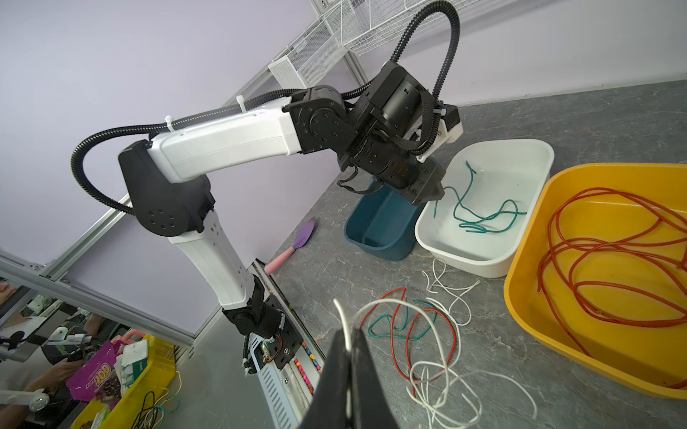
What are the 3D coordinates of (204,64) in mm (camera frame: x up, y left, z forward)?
(368, 397, 663)

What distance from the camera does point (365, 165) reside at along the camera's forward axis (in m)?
0.327

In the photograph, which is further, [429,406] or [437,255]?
[437,255]

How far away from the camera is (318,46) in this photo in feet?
2.646

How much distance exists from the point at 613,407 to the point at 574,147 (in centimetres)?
37.2

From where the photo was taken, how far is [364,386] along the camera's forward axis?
0.065 metres

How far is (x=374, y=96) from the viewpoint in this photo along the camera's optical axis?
0.934 feet

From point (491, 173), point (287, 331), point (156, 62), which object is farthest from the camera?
point (156, 62)

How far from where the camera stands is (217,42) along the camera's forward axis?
0.671 metres

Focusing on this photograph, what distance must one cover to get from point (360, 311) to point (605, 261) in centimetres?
36.7

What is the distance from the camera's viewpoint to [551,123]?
0.491 metres

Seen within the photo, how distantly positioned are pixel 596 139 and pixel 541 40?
0.795 feet

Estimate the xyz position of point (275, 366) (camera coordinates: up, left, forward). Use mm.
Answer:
(-322, 155, 516)

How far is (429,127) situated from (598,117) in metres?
0.392

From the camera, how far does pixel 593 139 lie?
0.421 metres

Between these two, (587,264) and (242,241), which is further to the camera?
(242,241)

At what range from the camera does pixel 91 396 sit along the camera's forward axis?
0.662 metres
